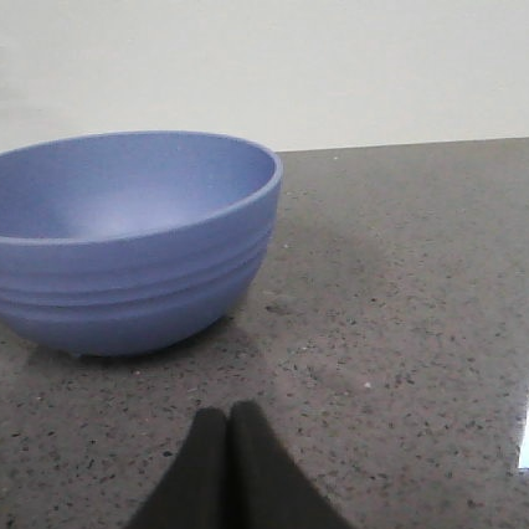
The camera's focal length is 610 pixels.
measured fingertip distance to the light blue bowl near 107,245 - 4in
